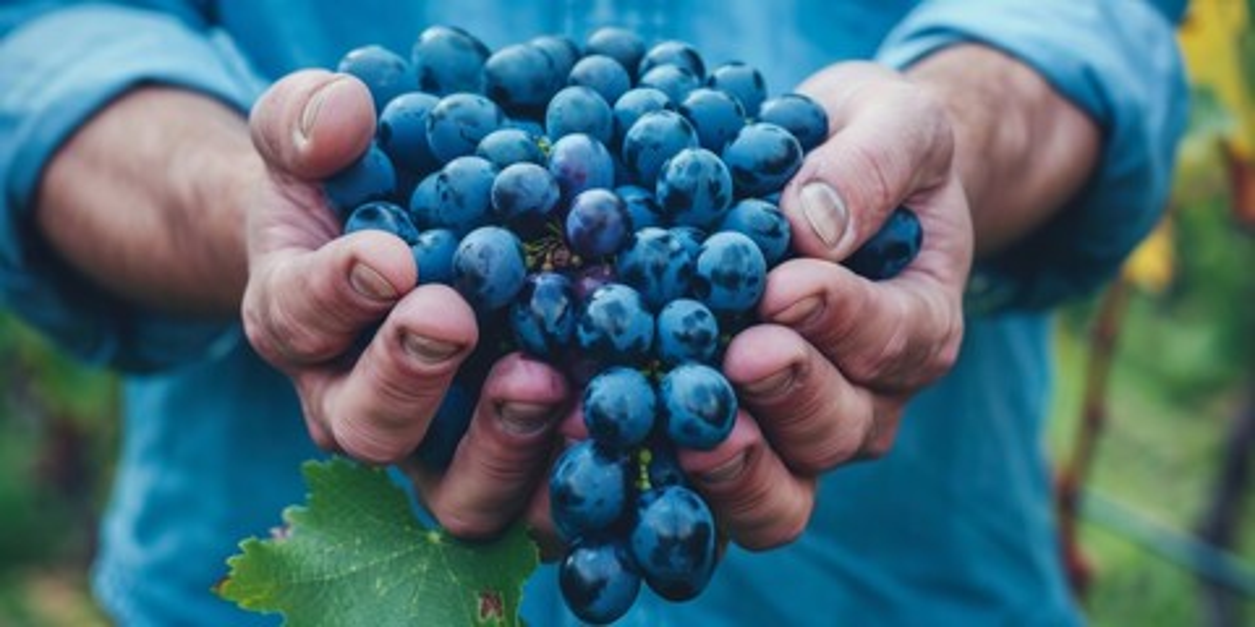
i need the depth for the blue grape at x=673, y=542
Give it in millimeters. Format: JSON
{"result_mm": 428}
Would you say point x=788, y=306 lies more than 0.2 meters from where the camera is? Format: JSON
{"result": true}
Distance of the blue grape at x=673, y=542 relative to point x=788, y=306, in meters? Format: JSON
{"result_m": 0.051}
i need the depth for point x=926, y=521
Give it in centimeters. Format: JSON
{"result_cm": 63.3}
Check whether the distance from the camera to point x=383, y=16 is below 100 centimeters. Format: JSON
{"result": true}
